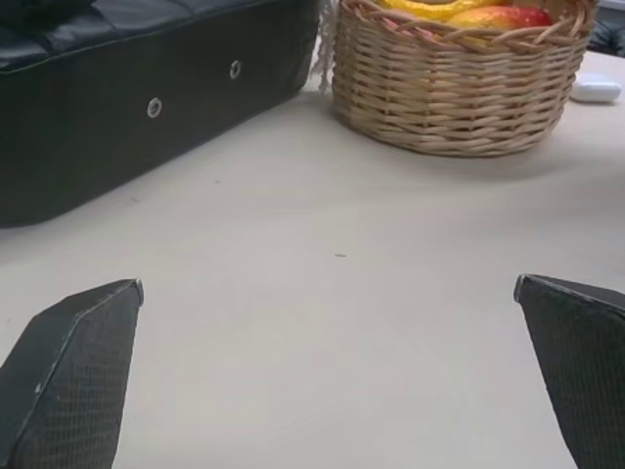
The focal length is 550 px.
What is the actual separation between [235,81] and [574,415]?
1.152 ft

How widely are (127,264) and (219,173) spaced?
116mm

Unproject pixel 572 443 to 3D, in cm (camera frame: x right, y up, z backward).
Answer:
(4.0, -3.2, -8.7)

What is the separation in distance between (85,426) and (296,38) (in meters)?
0.406

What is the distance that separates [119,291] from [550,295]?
0.073m

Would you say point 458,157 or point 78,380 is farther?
point 458,157

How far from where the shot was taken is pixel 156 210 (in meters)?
0.337

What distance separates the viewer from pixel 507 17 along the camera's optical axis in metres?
0.438

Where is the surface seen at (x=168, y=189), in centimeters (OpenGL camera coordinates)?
(-9.5, 3.0, -35.9)

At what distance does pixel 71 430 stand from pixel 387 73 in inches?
15.32

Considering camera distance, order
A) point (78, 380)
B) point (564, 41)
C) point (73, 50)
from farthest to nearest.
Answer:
point (564, 41), point (73, 50), point (78, 380)

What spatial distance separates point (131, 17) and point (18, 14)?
6.1cm

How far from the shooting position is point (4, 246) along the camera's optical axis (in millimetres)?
292

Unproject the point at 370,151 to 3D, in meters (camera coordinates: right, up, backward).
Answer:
(0.044, 0.064, -0.436)

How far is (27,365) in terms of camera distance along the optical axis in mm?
64

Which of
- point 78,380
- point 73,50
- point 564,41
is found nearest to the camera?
point 78,380

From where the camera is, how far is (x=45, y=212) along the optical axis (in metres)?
0.304

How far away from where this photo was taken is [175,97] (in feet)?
1.143

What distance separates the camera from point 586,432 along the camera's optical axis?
83 millimetres

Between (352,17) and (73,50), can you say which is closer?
(73,50)

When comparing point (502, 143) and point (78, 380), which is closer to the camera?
point (78, 380)

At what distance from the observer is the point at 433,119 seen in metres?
0.415

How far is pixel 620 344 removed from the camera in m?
0.076
